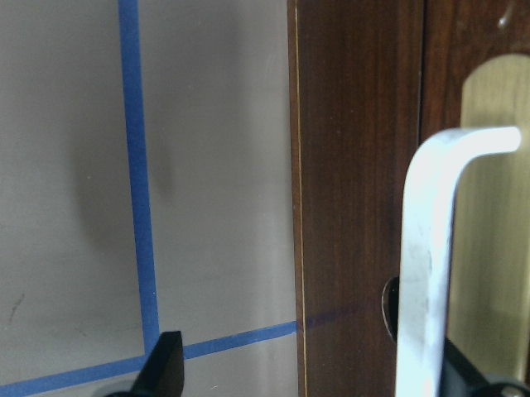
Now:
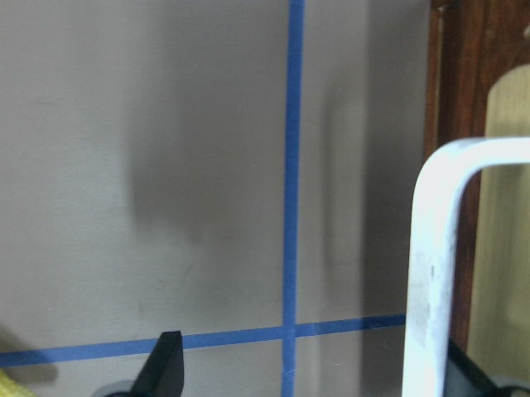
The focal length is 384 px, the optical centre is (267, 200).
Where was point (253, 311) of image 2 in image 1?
[107, 343]
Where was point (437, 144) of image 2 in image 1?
[301, 142]
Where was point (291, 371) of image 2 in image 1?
out of view
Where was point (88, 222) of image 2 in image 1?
out of view
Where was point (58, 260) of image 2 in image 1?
out of view
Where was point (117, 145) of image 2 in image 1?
out of view
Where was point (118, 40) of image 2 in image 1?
out of view
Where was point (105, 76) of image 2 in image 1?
out of view
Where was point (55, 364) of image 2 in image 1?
out of view
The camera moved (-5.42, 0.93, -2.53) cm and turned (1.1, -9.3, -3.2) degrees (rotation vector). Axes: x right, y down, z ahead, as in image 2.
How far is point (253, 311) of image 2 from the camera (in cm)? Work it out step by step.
In image 1: (107, 343)
Lens distortion: small
Corrected for the turn = (107, 343) rotated by (-1.1, 9.3, 3.2) degrees = (168, 337)
Shift in x = 168 - 253 = -85 px
Pixels from centre = 168 - 267 = -99 px
Depth = (focal length · move right - pixels from centre · move ahead) / shift = (384 · (-5.42) - (-99) · (-2.53)) / (-85) = (-2081.28 - 250.47) / (-85) = -2331.75 / (-85) = 27.4 cm
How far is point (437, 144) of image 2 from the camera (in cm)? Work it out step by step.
In image 1: (301, 142)
Lens distortion: small
Corrected for the turn = (301, 142) rotated by (-1.1, 9.3, 3.2) degrees = (368, 152)
Shift in x = 368 - 437 = -69 px
Pixels from centre = 368 - 267 = 101 px
Depth = (focal length · move right - pixels from centre · move ahead) / shift = (384 · (-5.42) - 101 · (-2.53)) / (-69) = (-2081.28 - (-255.53)) / (-69) = -1825.75 / (-69) = 26.5 cm
